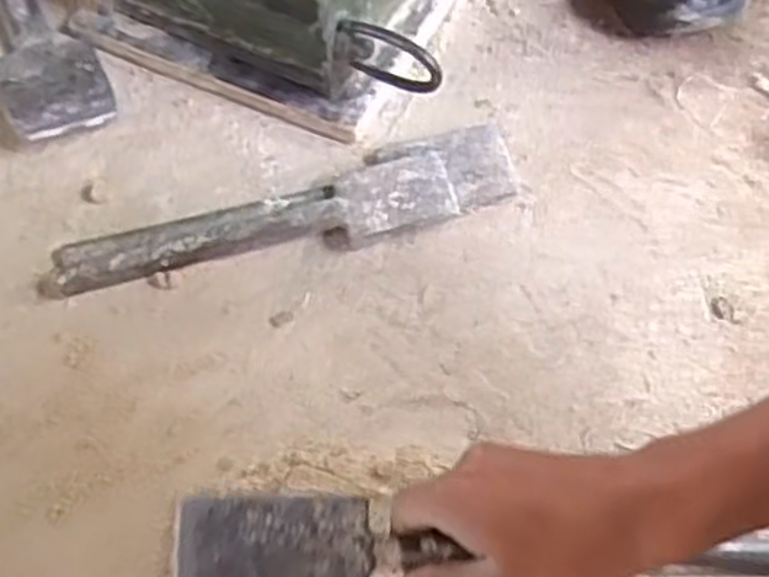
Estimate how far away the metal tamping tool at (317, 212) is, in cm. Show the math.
Opposite edges: (37, 292), (510, 159)
True size parallel to the image plane: about 34.8 cm
Apparent size = sqrt((510 - 37)^2 + (292 - 159)^2) = 491 px
Focal length: about 880 px
Distance = focal length * true size / apparent size = 880 * 34.8 / 491 = 62.4 cm
